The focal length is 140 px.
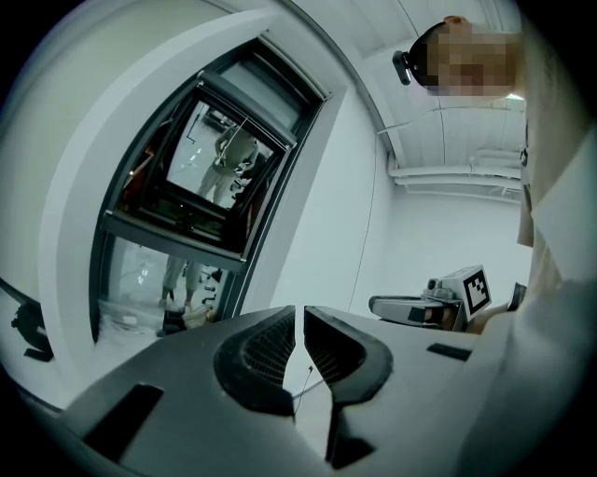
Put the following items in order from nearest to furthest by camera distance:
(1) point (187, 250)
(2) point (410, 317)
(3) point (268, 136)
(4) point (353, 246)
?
(2) point (410, 317)
(1) point (187, 250)
(3) point (268, 136)
(4) point (353, 246)

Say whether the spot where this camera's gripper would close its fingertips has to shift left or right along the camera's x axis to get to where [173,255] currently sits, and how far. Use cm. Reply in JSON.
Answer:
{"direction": "left", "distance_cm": 56.6}

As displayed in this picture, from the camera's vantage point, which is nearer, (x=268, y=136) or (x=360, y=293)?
(x=268, y=136)

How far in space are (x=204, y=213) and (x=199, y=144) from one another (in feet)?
1.86

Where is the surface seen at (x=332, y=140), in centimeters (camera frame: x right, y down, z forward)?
(20.2, -58.8, 72.1)

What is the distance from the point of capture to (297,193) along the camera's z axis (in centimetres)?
73.1

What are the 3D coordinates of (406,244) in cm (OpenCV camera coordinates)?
(137.9, 6.3, 155.4)

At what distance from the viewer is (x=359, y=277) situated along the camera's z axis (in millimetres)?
1187

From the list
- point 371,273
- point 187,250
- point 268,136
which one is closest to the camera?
point 187,250

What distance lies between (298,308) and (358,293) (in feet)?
2.57

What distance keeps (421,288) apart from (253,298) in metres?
1.78

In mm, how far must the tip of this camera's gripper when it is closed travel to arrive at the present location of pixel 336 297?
977

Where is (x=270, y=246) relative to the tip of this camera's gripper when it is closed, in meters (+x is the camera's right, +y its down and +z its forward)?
(-0.149, -0.018, 0.612)

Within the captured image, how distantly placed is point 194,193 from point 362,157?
1.42m

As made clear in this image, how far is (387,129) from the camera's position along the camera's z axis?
3.625 feet

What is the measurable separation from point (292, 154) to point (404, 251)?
1.70 metres

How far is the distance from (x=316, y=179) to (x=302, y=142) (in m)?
0.43

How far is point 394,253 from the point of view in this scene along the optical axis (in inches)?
63.89

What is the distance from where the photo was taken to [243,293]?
75.3 centimetres

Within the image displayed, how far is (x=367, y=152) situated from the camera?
108.7cm

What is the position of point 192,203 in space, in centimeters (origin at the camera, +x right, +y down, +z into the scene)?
(-89.0, -30.5, 101.3)

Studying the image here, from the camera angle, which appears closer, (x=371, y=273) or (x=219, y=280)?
(x=219, y=280)

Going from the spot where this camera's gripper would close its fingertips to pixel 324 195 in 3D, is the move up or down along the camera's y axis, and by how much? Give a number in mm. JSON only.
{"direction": "up", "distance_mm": 291}

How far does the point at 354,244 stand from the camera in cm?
105.1

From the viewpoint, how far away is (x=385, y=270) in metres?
1.63

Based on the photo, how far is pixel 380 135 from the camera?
1.35 meters
